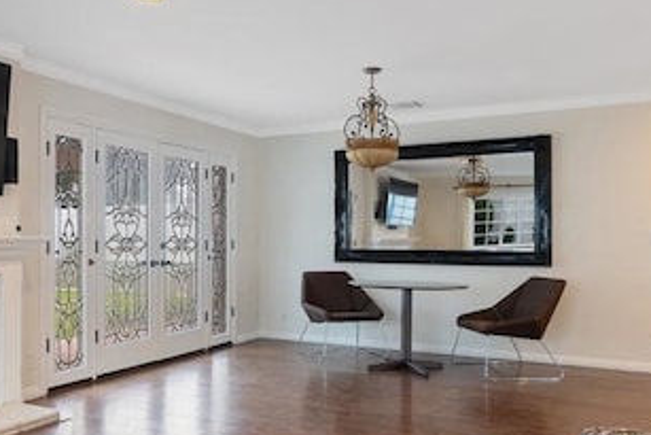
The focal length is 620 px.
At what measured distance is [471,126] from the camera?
6534 millimetres

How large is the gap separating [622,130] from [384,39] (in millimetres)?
2894

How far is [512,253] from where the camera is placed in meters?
6.32

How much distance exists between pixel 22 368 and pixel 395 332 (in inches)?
153

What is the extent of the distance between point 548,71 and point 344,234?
283 centimetres

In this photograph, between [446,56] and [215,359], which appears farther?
[215,359]

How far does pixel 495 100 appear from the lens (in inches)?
240

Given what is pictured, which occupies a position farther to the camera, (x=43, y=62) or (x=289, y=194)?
(x=289, y=194)

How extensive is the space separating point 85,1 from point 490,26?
2.45 metres

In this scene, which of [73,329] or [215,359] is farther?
[215,359]

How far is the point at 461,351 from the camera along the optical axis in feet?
21.2

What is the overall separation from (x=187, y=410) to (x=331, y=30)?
8.94 ft

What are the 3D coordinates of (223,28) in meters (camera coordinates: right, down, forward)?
(-0.66, -1.20, 3.96)

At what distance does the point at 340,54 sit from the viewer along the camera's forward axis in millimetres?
4541

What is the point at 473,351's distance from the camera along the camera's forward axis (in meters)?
6.41

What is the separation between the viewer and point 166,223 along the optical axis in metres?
6.01

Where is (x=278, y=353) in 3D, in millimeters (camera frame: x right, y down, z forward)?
(-506, 1425, 6410)

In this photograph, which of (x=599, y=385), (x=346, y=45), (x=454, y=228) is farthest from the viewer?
(x=454, y=228)

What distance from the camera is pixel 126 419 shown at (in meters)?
3.97

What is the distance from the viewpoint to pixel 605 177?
5983mm

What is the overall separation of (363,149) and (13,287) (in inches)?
106

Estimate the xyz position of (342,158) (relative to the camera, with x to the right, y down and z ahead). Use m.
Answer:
(0.17, -0.66, 7.07)

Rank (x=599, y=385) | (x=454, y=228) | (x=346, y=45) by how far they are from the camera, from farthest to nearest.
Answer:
(x=454, y=228) → (x=599, y=385) → (x=346, y=45)
